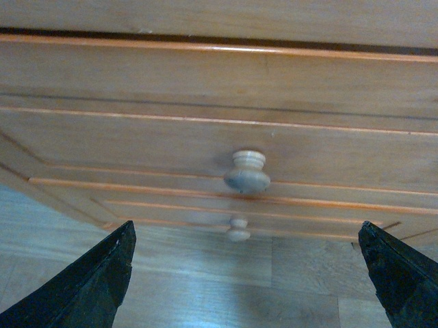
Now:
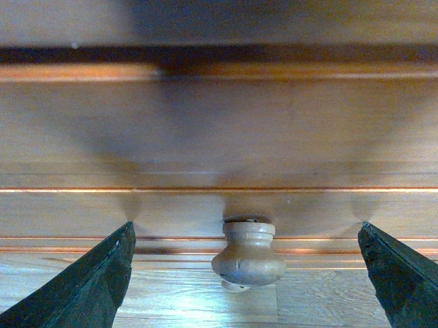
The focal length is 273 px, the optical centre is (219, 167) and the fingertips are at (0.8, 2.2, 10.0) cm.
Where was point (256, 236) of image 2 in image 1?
[252, 161]
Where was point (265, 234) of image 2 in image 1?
[258, 160]
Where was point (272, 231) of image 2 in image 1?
[263, 159]
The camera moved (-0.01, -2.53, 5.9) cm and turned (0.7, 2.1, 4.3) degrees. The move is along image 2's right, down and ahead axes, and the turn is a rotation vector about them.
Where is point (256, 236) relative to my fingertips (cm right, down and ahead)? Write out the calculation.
Same point in image 1: (252, 161)
Lens distortion: small
With the camera's turn undone = (252, 161) rotated by (-0.7, -2.1, -4.3) degrees = (241, 162)
Disparity in y = 162 - 236 = -74 px
Pixels from centre = 162 - 167 = -5 px
Depth = (focal length * move down - pixels from centre * move ahead) / disparity = (273 * (-2.53) - (-5) * 5.9) / (-74) = (-690.69 - (-29.5)) / (-74) = -661.19 / (-74) = 8.9 cm
Right of the camera = (x - centre x) * depth / focal length = (256 - 219) * 8.9 / 273 = 1.2 cm
Down from the camera = (y - centre y) * depth / focal length = (236 - 167) * 8.9 / 273 = 2.2 cm
From the fingertips = (right, down, depth) - fingertips = (1.2, 2.2, 8.9) - (0.8, 2.2, 10.0) = (0.4, 0.0, -1.1) cm
Would the fingertips close on that exact spot? yes
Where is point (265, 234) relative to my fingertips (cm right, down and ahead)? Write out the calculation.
Same point in image 1: (258, 160)
Lens distortion: small
With the camera's turn undone = (258, 160) rotated by (-0.7, -2.1, -4.3) degrees = (247, 161)
Disparity in y = 161 - 234 = -73 px
Pixels from centre = 161 - 167 = -6 px
Depth = (focal length * move down - pixels from centre * move ahead) / disparity = (273 * (-2.53) - (-6) * 5.9) / (-73) = (-690.69 - (-35.4)) / (-73) = -655.29 / (-73) = 9.0 cm
Right of the camera = (x - centre x) * depth / focal length = (265 - 219) * 9.0 / 273 = 1.5 cm
Down from the camera = (y - centre y) * depth / focal length = (234 - 167) * 9.0 / 273 = 2.2 cm
From the fingertips = (right, down, depth) - fingertips = (1.5, 2.2, 9.0) - (0.8, 2.2, 10.0) = (0.7, 0.0, -1.0) cm
Would the fingertips close on that exact spot? yes
